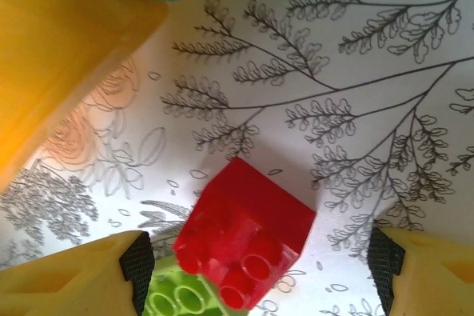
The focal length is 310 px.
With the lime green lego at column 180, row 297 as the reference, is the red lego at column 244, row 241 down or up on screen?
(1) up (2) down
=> 1
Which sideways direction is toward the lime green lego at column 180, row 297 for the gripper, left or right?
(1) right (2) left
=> 2
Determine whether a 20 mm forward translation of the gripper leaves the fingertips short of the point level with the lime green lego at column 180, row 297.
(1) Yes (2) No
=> 2
